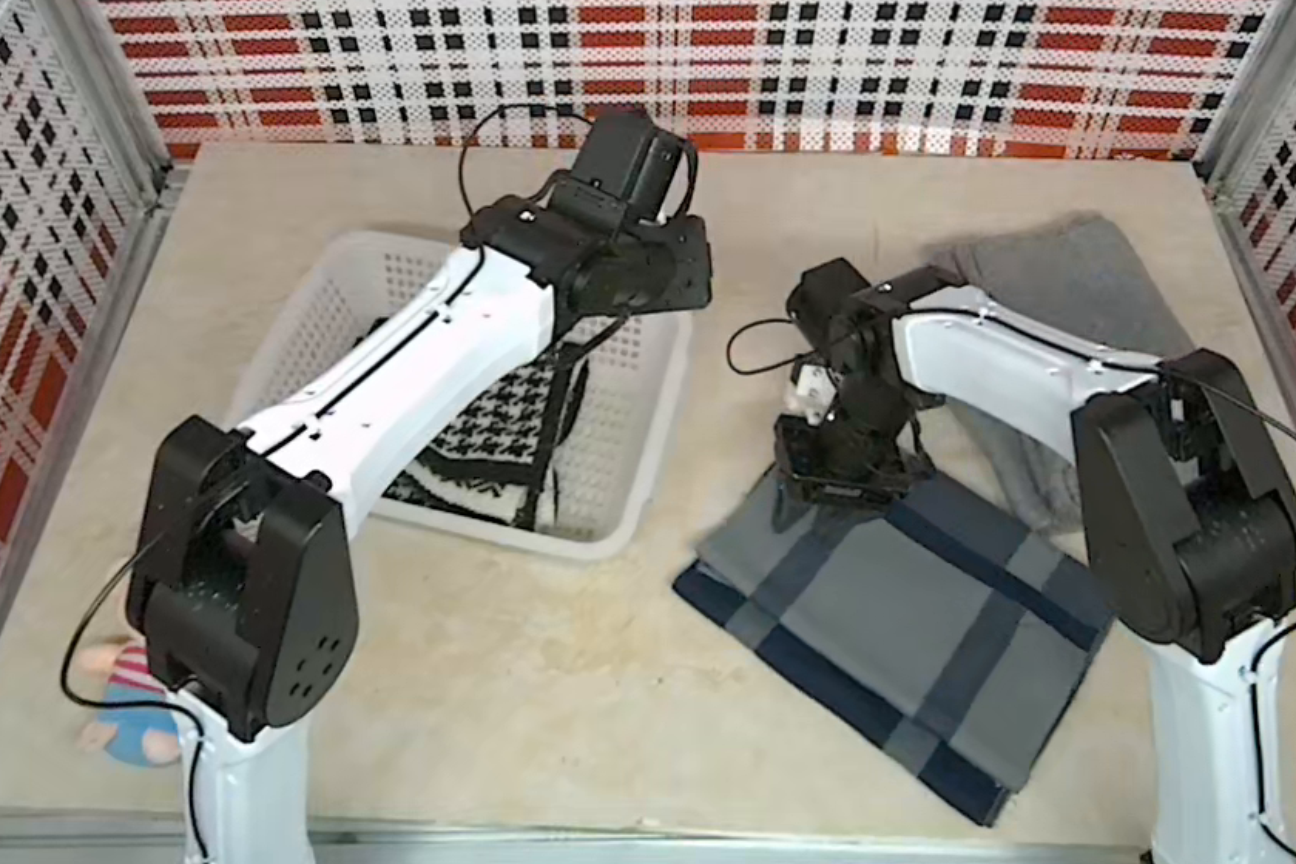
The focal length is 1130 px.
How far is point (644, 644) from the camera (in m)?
0.904
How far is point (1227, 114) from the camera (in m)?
1.225
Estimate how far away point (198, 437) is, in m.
0.514
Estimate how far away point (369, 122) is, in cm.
126.5
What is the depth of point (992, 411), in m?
0.670
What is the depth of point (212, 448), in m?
0.506
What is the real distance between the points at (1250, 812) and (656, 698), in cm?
41.4
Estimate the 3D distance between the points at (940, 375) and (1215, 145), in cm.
72.3
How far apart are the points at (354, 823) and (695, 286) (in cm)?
46.7
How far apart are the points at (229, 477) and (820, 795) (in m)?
0.533
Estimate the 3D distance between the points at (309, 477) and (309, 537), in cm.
3.3
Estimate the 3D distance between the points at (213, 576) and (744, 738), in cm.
49.4
